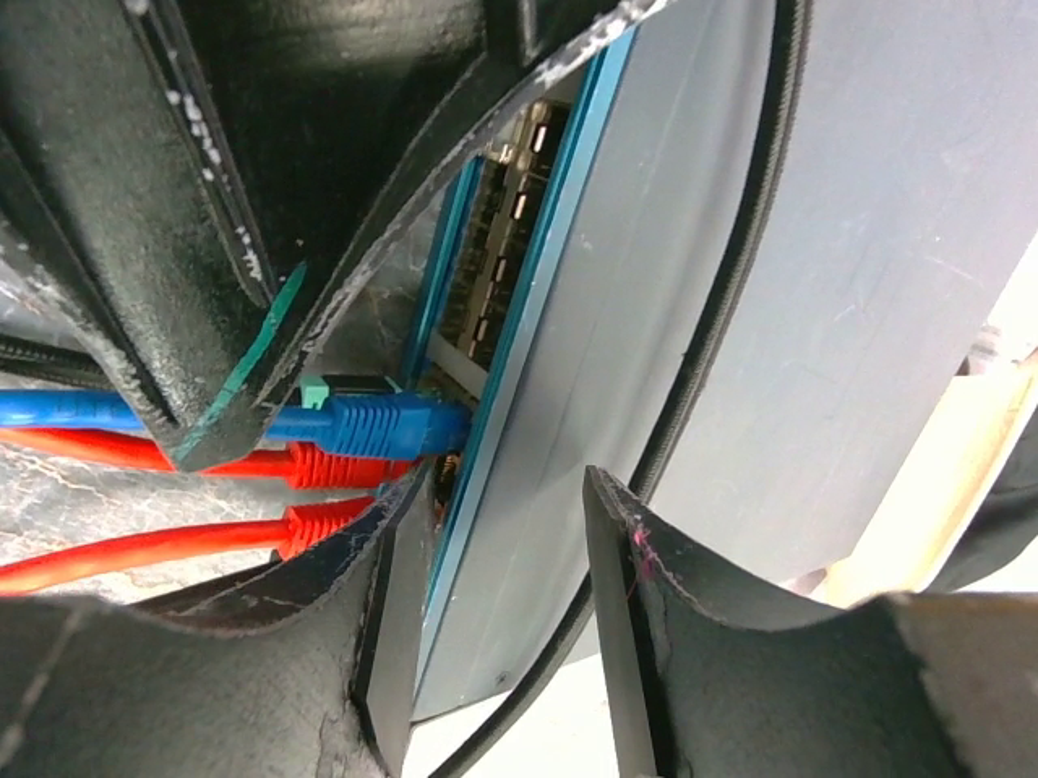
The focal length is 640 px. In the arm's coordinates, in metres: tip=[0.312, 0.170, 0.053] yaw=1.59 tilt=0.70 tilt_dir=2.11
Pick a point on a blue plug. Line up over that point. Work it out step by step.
Blue plug: pixel (390, 425)
Where the gripper would land: (507, 478)
Offset right in the image ≈ -0.023 m
Offset up in the image ≈ 0.019 m
Image right, in the arm's axes = (cos(yaw), sin(yaw)) = (cos(1.59), sin(1.59)) = (-0.019, 1.000)
Image up, in the arm's axes = (-sin(yaw), cos(yaw)) = (-1.000, -0.019)
Move = offset right * image right + offset up * image up = -0.023 * (-0.019, 1.000) + 0.019 * (-1.000, -0.019) = (-0.019, -0.023) m
Target = tip + move = (0.312, 0.170) + (-0.019, -0.023) = (0.293, 0.147) m
Length of the move = sqrt((-0.019)^2 + (-0.023)^2) = 0.030 m
Already lined up (within 0.02 m)? 0.030 >= 0.02, so no
